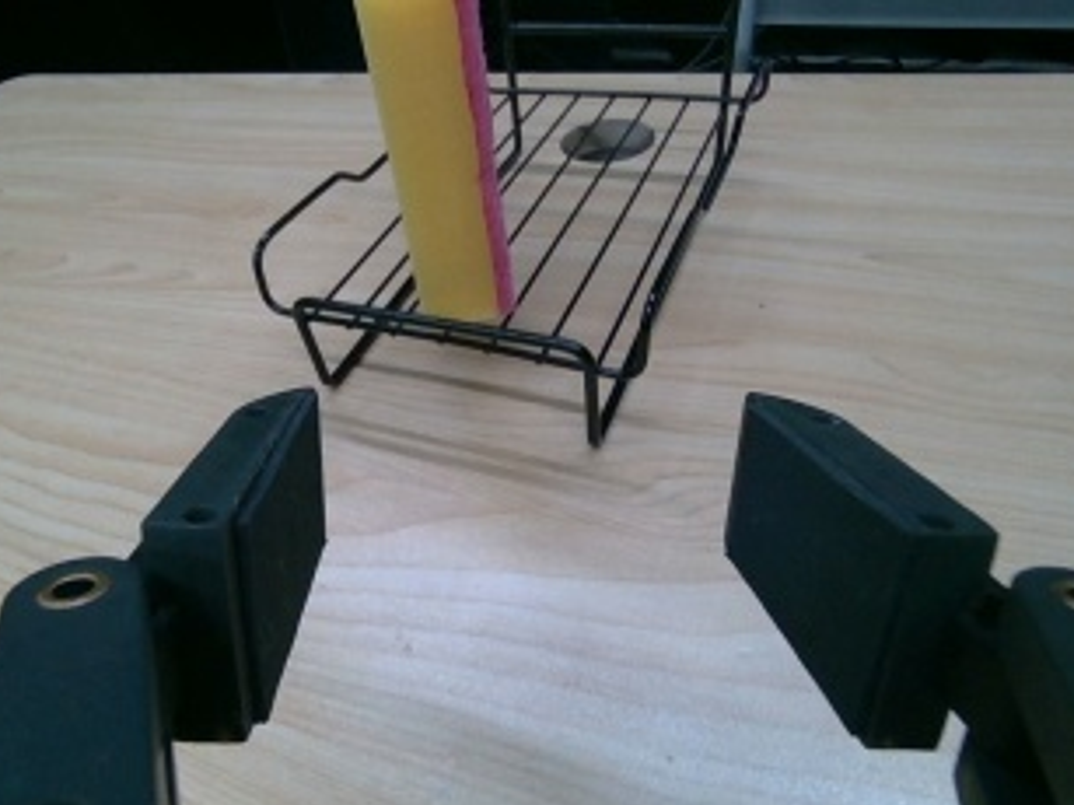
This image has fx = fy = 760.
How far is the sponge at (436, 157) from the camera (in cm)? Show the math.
True span: about 2.8 cm
Edge pixels: (392, 163), (490, 151)
Span in the image = sqrt((490 - 392)^2 + (163 - 151)^2) = 99 px
Distance = focal length * true span / span in the image = 760 * 2.8 / 99 = 21.5 cm
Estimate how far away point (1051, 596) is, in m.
0.06
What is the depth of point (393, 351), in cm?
30.6
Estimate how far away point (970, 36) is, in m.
1.52
